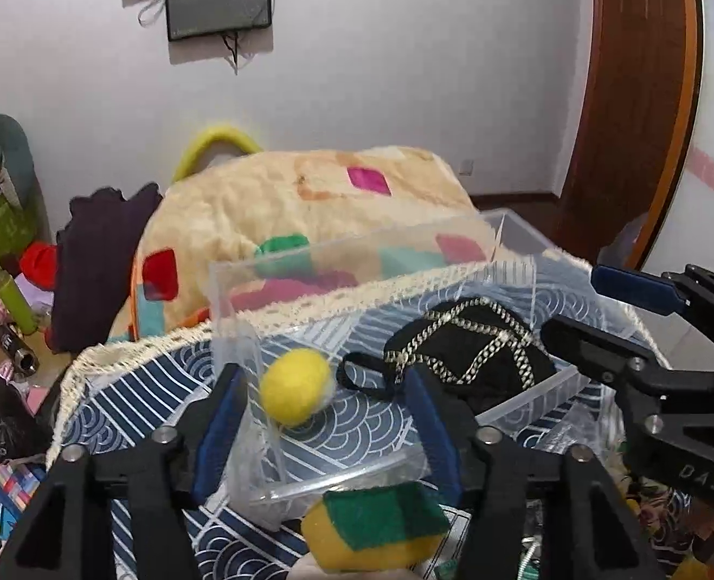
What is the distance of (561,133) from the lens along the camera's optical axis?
5.745 ft

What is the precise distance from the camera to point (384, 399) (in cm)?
21.5

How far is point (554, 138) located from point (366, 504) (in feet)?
7.788

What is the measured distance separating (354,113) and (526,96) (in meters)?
1.062

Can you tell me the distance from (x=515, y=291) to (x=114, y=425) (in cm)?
36.0

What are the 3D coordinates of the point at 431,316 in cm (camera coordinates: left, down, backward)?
(-5.4, 1.9, -23.8)

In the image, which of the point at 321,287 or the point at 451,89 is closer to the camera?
the point at 321,287

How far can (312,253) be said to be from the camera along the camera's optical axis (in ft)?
0.759

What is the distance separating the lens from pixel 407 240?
26.0 centimetres

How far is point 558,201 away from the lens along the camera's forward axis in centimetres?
202.6

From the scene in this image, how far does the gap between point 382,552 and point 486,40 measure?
1866mm

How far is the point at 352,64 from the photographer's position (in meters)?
1.171

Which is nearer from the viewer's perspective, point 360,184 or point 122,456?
point 122,456

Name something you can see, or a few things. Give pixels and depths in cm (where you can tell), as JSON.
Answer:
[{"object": "blue wave-pattern cloth", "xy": [230, 548], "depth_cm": 13.7}, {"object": "round yellow felt ball", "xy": [296, 386], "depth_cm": 18.4}, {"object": "clear plastic box", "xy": [516, 238]}]

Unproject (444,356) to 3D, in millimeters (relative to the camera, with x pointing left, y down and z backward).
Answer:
(-53, 40, -195)

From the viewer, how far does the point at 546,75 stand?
1431mm

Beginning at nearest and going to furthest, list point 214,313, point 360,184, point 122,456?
1. point 122,456
2. point 214,313
3. point 360,184

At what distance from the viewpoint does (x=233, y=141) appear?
1.207 metres
